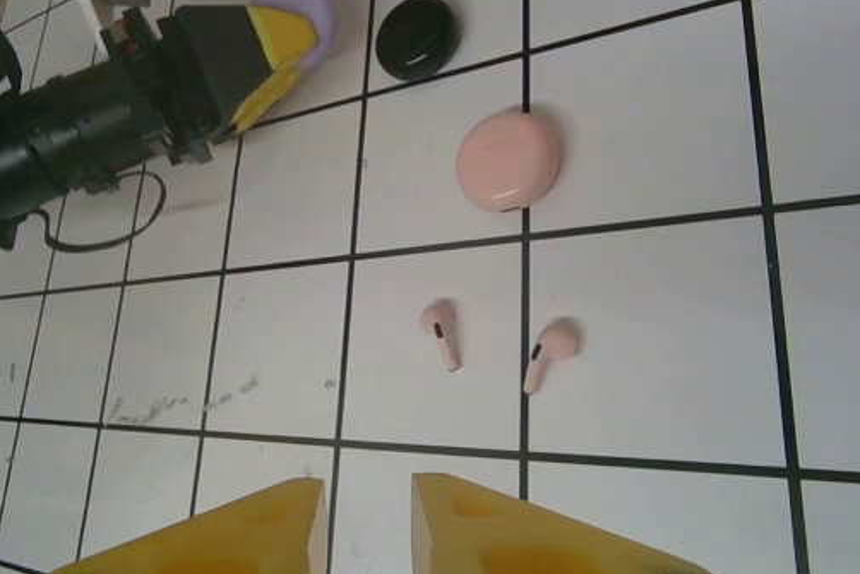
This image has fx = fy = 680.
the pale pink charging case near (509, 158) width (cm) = 4.8
